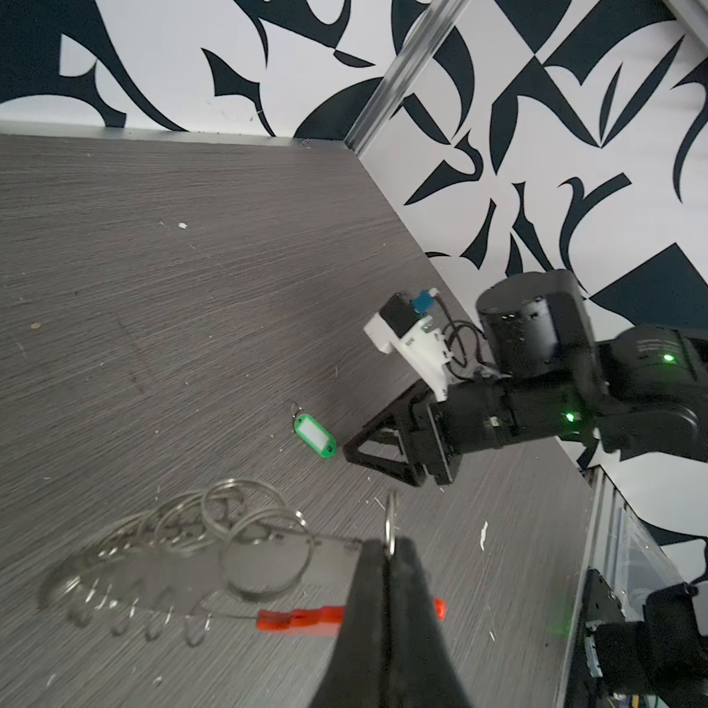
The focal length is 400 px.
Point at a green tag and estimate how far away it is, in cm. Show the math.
Pixel: (309, 431)
Endpoints: (295, 418), (334, 453)
Span in pixels = √((334 - 295)² + (453 - 418)²) = 52 px
True span ≈ 5.0 cm
Depth = focal length × true span / span in pixels = 400 × 5.0 / 52 = 38.5 cm
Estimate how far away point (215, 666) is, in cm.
25.5
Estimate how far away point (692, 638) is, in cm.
39.0
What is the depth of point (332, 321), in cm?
47.9
